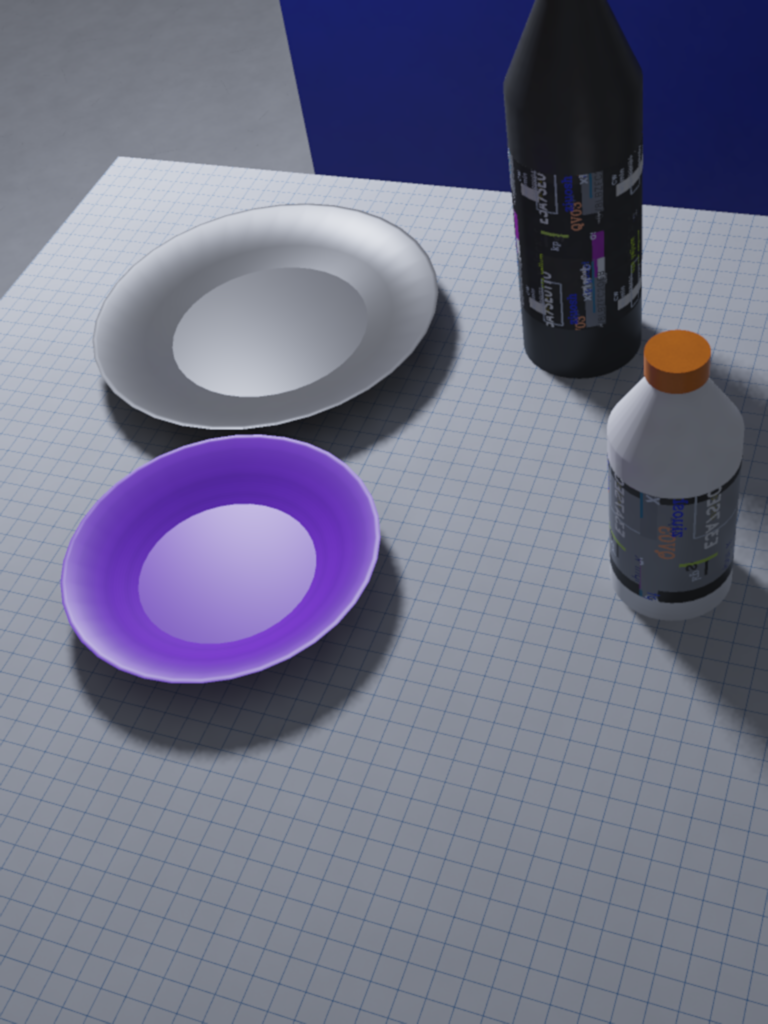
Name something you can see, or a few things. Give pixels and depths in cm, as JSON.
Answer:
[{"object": "plate", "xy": [220, 559], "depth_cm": 77.2}]

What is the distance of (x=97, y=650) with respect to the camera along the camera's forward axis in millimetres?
714

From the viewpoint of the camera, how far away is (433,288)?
2.899 feet

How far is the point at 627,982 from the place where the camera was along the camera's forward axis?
0.577m

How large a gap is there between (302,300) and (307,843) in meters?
0.418

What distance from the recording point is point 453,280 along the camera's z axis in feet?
3.032

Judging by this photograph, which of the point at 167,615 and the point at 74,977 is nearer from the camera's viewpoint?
the point at 74,977

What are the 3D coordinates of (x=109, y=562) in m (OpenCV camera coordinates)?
(-0.159, 0.029, 0.772)

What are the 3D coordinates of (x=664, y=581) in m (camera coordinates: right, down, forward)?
(0.144, 0.036, 0.680)

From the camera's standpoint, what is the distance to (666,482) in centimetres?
62.7

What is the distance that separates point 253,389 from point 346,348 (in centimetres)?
6.9

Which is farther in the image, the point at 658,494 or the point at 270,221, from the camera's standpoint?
the point at 270,221

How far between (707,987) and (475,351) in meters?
0.438

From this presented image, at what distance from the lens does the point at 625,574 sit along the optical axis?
696 millimetres

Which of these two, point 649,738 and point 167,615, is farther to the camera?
point 167,615

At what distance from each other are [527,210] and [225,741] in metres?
0.344

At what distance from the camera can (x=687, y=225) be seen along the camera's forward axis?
0.930m

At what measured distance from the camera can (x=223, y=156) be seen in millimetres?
2233
